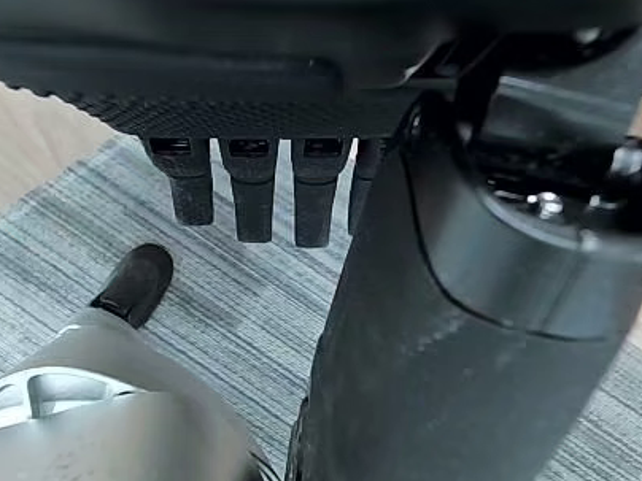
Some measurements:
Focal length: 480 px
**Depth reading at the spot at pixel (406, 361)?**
about 64 millimetres

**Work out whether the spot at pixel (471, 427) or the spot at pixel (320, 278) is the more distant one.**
the spot at pixel (320, 278)

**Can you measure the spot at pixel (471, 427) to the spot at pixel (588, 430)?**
about 697 millimetres

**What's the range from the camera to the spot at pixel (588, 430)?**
about 645 millimetres

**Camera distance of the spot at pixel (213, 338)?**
about 589 millimetres

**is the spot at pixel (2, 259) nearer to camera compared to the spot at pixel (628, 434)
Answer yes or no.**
yes

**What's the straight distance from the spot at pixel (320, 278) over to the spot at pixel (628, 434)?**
about 445 millimetres

